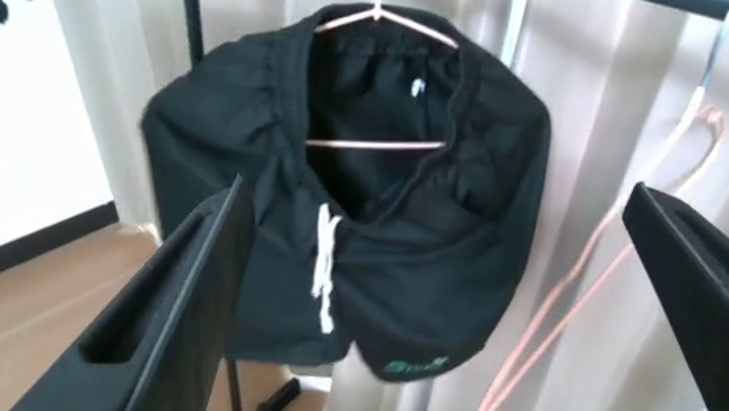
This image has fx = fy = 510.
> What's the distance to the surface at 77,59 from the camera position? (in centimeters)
Around 141 centimeters.
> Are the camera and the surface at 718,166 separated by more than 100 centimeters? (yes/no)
no
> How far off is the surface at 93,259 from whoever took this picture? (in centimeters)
Roughly 177 centimeters.
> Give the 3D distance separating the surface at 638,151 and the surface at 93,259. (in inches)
Roughly 68 inches in a straight line.
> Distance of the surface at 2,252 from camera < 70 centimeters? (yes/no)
no
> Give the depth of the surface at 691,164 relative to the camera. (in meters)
Approximately 0.52 meters.
